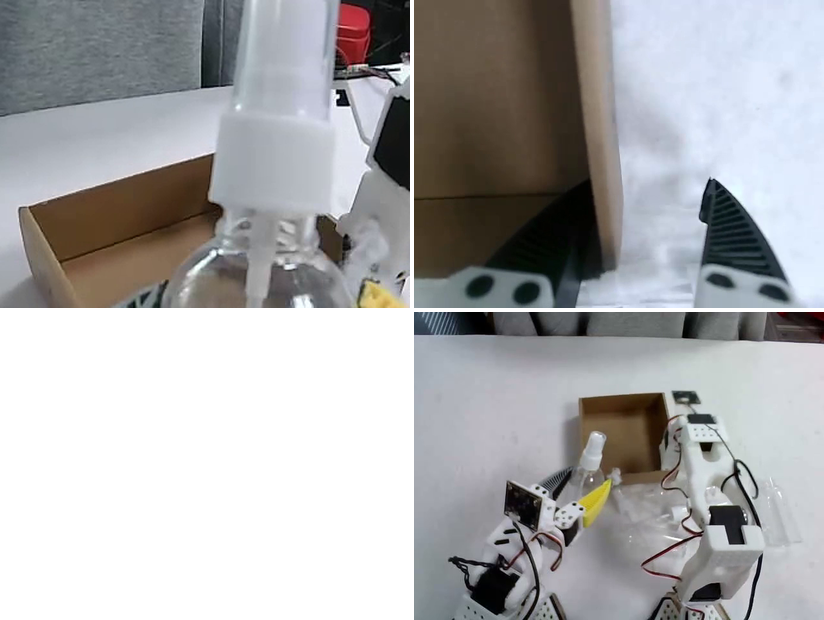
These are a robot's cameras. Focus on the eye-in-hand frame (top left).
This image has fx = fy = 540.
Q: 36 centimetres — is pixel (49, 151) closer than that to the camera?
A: no
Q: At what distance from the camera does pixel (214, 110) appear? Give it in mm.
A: 535 millimetres from the camera.
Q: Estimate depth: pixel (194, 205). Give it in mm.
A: Estimated at 384 millimetres.
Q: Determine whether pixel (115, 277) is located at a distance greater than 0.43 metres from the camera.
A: no
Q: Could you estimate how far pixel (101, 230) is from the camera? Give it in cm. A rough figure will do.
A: It's about 35 centimetres away.
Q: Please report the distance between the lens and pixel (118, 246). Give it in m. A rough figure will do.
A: It's about 0.36 metres away.
